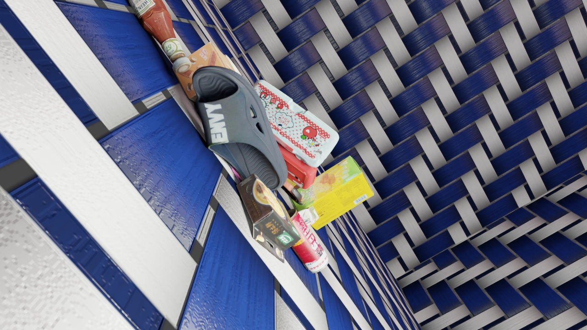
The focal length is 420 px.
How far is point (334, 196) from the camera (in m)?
1.18
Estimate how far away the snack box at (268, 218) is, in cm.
75.7
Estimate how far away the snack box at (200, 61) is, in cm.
84.9
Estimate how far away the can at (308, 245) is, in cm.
87.2
